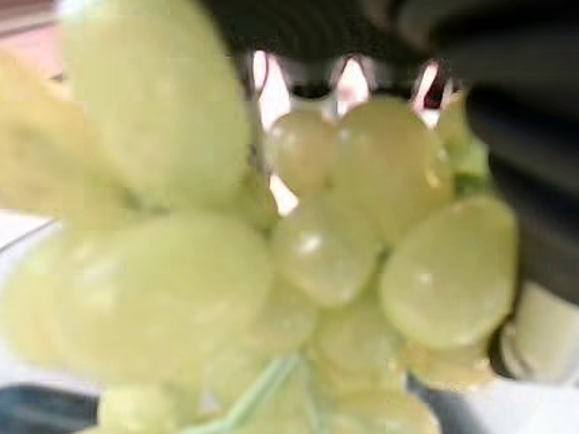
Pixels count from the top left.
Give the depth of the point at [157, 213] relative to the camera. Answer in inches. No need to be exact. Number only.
3
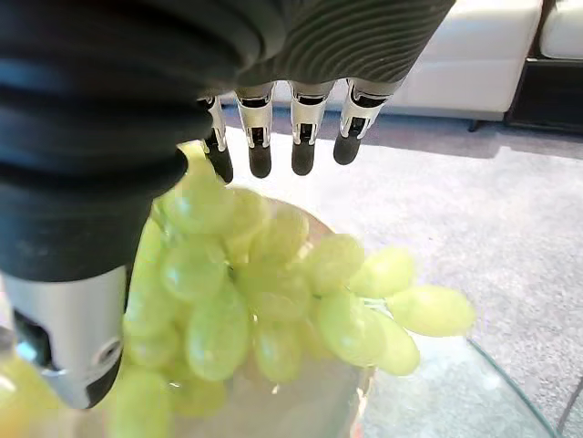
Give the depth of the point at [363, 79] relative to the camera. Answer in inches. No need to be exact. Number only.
4
